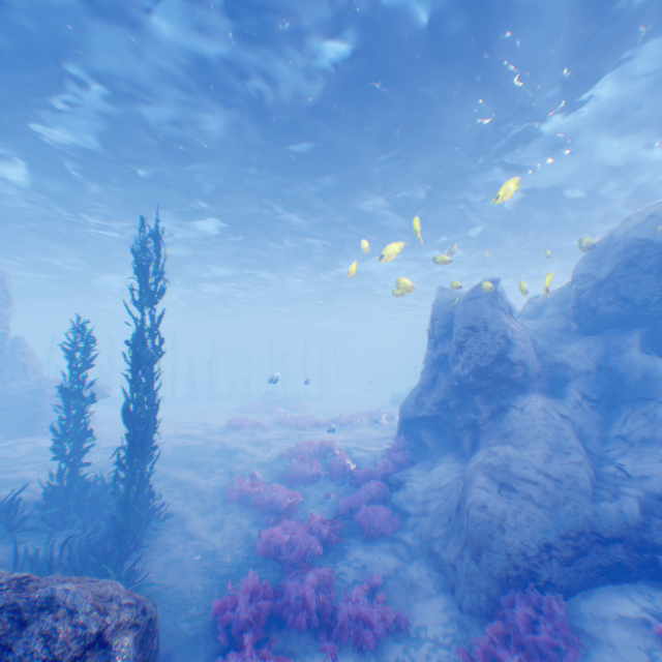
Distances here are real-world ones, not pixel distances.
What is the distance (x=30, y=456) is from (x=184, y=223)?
14.3 metres

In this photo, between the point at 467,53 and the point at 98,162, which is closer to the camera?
the point at 467,53

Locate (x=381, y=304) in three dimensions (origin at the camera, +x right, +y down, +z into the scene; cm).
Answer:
(689, -362, 4544)

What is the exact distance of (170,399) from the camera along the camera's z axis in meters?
40.9

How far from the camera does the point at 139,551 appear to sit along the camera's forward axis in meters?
8.66

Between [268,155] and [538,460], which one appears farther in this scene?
[268,155]

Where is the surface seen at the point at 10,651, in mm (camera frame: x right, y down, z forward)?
(-3408, 3408, 3523)

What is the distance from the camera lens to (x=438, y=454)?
1123 centimetres

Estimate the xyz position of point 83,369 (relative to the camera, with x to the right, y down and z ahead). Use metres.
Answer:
(-7.12, 1.11, 9.51)

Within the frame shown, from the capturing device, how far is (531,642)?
605 centimetres

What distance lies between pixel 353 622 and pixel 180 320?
58.3 metres

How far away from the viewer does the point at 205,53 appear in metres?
9.77

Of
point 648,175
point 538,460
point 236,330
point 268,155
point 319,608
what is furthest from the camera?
point 236,330

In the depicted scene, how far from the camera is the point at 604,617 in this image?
6258 mm

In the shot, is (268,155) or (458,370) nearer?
(458,370)

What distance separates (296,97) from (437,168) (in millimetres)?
7246

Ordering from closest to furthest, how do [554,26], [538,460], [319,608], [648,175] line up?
[319,608] < [538,460] < [554,26] < [648,175]

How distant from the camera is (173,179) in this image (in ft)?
52.7

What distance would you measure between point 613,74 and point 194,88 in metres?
13.5

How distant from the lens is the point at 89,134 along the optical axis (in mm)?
13086

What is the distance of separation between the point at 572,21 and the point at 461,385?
10444 millimetres

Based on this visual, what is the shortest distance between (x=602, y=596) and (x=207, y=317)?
55321 millimetres

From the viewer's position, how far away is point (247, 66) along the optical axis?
1020 centimetres
